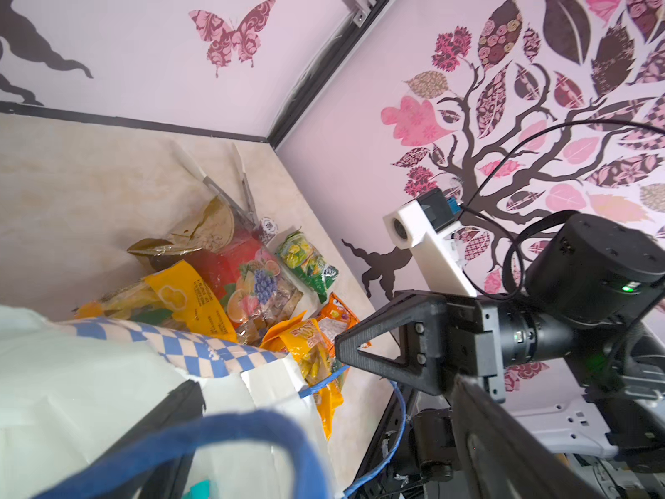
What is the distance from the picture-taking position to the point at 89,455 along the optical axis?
0.171 metres

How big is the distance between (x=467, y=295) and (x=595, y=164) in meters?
0.563

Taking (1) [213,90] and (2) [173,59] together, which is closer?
(2) [173,59]

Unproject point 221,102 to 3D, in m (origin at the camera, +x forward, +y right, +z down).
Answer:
(0.658, -0.270, -0.336)

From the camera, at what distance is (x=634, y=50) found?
19.43 inches

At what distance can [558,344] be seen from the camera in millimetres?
232

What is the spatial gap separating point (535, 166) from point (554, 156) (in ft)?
0.116

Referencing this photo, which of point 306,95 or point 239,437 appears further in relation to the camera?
point 306,95

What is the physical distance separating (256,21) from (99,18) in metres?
0.278

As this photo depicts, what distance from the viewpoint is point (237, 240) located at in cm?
46.5

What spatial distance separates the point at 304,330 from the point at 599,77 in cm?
68.9

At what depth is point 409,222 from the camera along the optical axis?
22.6cm

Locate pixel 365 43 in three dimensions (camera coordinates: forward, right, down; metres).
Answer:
(0.705, 0.086, -0.500)

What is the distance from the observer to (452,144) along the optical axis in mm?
662

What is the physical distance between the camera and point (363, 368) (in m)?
0.211

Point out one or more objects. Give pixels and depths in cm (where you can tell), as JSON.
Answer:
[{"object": "red packet", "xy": [249, 277], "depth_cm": 45.1}, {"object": "green packet", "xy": [306, 263], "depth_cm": 59.7}, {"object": "blue cord handle", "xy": [325, 381]}]

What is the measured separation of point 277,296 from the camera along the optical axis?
0.495 metres

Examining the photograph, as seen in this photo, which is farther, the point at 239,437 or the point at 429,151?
the point at 429,151
